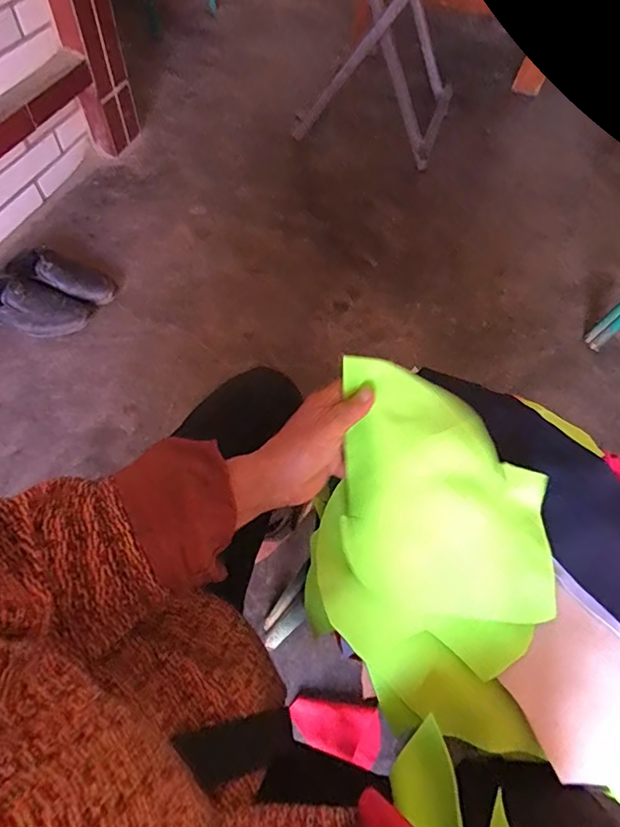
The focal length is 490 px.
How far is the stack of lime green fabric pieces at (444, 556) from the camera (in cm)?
40.4
